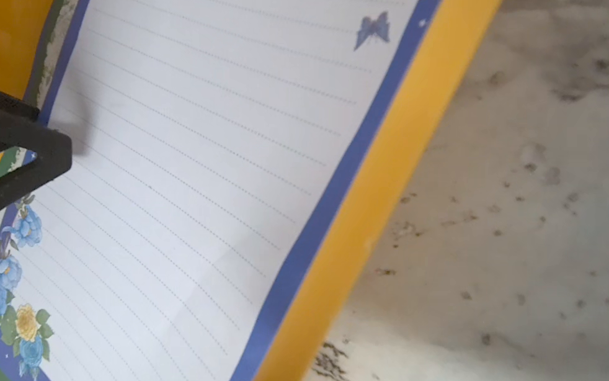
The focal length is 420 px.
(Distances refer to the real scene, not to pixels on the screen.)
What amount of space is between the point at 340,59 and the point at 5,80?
17.7cm

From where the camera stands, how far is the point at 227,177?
0.154m

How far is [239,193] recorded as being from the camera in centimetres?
15.2

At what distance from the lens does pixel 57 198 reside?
18.0cm

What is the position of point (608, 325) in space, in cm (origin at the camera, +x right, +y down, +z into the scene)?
(7.5, 3.4, 13.2)

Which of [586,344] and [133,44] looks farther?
[133,44]

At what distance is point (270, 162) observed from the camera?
0.490ft

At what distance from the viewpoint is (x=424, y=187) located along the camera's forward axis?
5.82 inches

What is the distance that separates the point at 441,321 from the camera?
0.142m

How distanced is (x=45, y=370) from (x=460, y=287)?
17.9 centimetres

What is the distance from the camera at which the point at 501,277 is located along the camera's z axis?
0.458ft

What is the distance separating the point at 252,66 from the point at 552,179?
0.313ft

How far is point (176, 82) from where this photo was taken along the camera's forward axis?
0.546 ft

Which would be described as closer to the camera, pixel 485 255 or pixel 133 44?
pixel 485 255

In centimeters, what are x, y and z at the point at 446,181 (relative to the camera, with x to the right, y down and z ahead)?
(4.1, -0.2, 14.6)

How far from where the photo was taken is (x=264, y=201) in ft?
0.490

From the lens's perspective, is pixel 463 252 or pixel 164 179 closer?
pixel 463 252

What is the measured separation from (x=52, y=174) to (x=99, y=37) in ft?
0.220

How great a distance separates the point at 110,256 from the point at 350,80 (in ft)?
0.385

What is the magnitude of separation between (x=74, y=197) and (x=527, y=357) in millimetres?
177

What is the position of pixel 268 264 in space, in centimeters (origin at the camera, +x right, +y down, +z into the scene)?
(-1.4, 2.4, 14.9)
